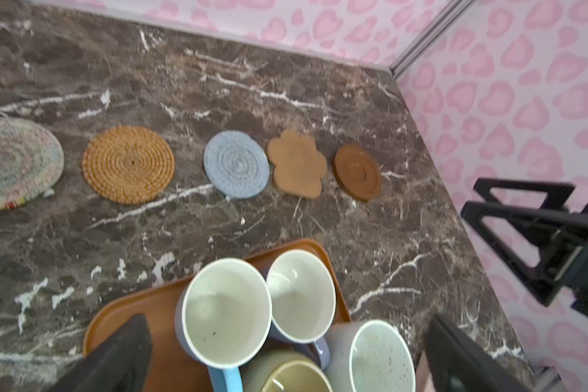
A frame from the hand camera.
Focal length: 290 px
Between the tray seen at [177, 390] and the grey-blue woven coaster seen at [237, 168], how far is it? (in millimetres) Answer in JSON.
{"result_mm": 261}
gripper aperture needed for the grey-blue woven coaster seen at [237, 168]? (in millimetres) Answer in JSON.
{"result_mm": 107}
